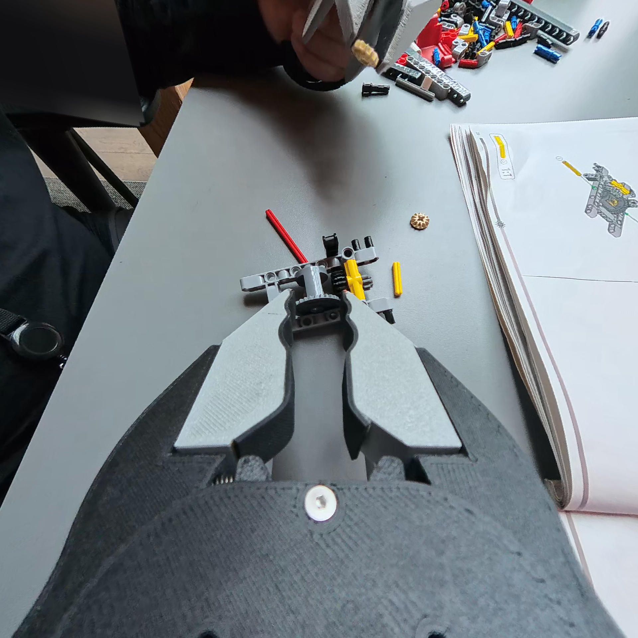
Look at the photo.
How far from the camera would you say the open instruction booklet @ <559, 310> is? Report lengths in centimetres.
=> I'd say 15.3 cm.
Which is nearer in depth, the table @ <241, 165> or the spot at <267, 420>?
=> The spot at <267, 420> is in front.
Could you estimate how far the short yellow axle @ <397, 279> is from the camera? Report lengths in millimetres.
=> 172 mm.
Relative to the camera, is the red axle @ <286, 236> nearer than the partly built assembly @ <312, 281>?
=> no
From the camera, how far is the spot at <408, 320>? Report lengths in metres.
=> Maybe 0.166 m.
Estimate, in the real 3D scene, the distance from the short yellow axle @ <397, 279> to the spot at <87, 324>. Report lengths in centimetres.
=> My estimate is 20.4 cm.
